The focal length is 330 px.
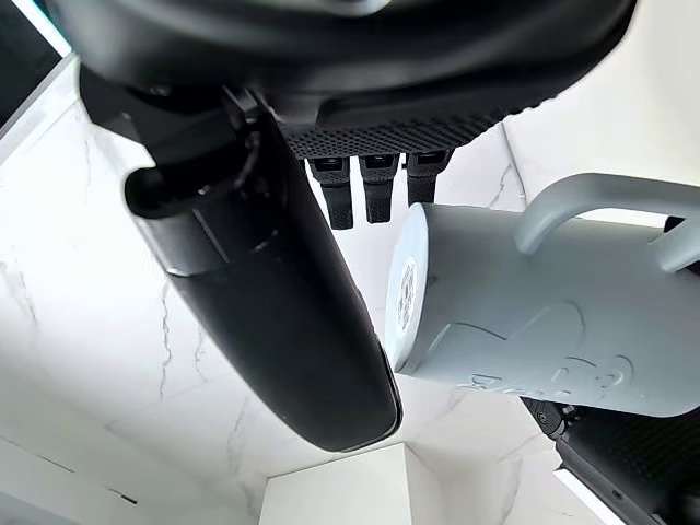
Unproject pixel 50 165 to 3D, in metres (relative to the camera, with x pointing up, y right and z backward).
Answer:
(0.239, -0.683, -0.750)

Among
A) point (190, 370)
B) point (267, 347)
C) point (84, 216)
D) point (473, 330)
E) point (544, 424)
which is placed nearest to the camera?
point (267, 347)

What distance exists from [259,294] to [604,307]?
0.118m

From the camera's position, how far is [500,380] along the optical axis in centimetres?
12.2

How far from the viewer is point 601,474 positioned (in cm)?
14.1

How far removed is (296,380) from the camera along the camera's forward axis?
7.4cm

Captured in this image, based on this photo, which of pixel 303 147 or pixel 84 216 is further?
pixel 84 216

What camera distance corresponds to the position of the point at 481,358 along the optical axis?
0.118 m

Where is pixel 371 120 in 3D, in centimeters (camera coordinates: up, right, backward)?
(2.8, 0.4, -6.2)

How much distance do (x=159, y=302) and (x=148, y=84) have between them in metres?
1.041

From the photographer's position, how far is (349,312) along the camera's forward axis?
0.073 m

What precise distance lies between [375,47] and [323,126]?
19mm

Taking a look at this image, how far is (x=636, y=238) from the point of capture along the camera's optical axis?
120mm

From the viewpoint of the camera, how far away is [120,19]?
0.139ft

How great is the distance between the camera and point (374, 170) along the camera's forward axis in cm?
13.2

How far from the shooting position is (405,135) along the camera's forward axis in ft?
0.249

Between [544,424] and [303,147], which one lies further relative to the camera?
[544,424]

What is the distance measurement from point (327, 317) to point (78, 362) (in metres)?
1.431

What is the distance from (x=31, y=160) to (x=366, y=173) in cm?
97.6

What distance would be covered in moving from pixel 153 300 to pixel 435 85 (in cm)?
106.2

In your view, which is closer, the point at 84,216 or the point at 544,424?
the point at 544,424

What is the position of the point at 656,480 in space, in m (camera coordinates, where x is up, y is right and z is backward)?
(-0.084, 0.122, -0.129)

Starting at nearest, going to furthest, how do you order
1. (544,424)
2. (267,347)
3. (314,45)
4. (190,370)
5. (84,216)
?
1. (314,45)
2. (267,347)
3. (544,424)
4. (84,216)
5. (190,370)
